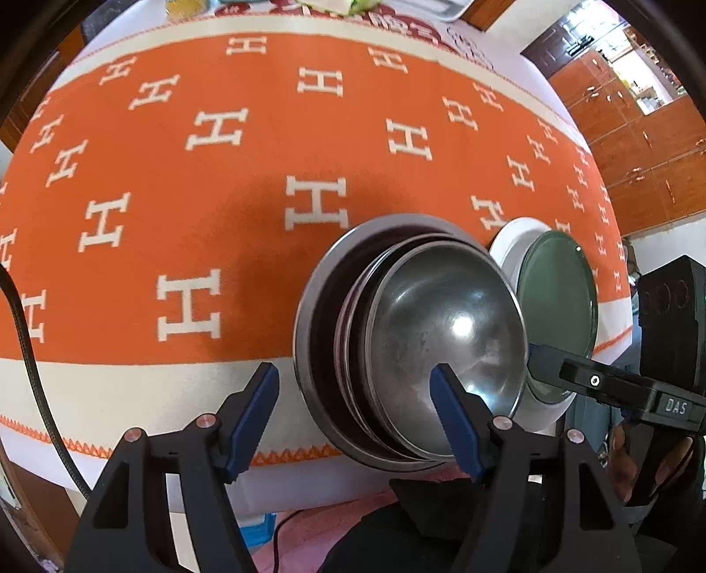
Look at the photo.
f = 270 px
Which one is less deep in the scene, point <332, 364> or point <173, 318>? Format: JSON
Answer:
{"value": "point <332, 364>"}
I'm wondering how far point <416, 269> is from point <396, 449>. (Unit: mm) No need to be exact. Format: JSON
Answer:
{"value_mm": 88}
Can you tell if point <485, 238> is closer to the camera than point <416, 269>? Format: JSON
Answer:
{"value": false}
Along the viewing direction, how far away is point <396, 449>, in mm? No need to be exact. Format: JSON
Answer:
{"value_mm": 110}
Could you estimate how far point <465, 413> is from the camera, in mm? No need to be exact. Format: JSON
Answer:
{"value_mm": 80}
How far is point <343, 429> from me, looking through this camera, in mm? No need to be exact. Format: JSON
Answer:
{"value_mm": 123}
